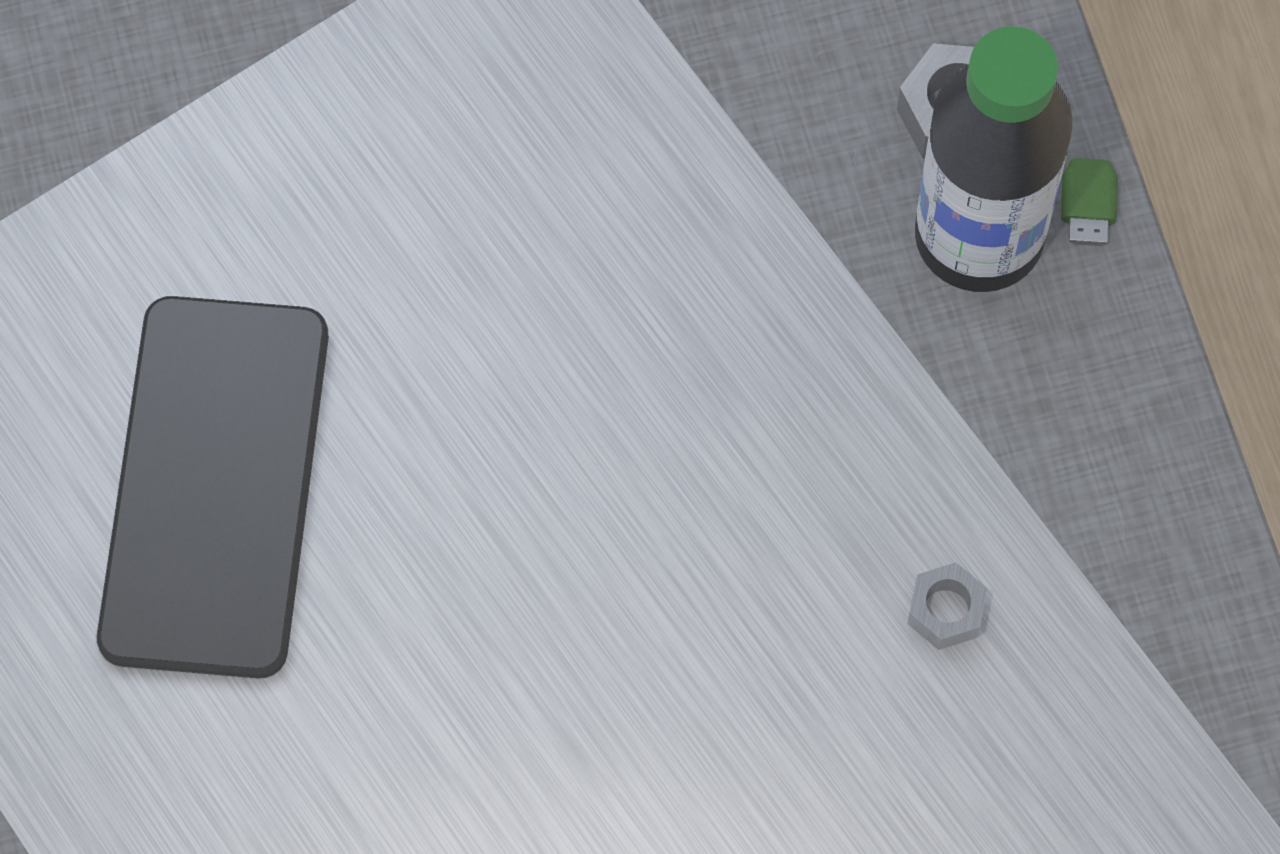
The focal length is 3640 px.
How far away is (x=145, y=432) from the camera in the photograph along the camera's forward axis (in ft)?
4.376

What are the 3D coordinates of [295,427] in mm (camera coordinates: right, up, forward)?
(-126, 0, 1334)

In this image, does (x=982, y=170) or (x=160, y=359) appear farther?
(x=160, y=359)

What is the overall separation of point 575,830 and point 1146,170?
1.052 m

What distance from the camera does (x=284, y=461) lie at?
1329 millimetres

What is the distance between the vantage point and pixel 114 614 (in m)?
1.310

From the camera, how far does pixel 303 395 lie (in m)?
1.338

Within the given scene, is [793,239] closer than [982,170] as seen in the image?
No

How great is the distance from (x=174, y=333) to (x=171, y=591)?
100mm

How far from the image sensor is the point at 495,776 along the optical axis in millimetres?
1297

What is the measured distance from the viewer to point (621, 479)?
1335mm

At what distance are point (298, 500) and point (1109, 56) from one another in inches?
41.86

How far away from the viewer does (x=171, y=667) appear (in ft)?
4.282

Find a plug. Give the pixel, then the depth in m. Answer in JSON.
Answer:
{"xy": [1089, 200], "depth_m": 1.362}

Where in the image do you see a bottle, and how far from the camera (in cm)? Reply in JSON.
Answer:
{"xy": [993, 163], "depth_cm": 125.9}

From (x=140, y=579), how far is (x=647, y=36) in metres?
0.287

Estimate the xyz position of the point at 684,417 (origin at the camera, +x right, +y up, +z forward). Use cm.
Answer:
(1.6, 0.4, 134.3)

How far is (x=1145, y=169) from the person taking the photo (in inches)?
88.24
